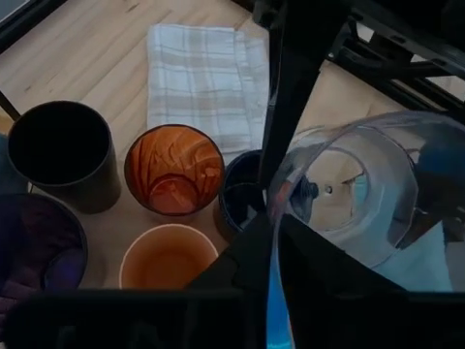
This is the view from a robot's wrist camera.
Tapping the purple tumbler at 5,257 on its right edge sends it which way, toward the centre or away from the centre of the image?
away from the centre

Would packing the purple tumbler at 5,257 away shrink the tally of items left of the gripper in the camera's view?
yes

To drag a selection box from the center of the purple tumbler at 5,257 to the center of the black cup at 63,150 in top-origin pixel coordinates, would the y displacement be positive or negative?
negative

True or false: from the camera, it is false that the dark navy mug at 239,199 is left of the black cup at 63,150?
true

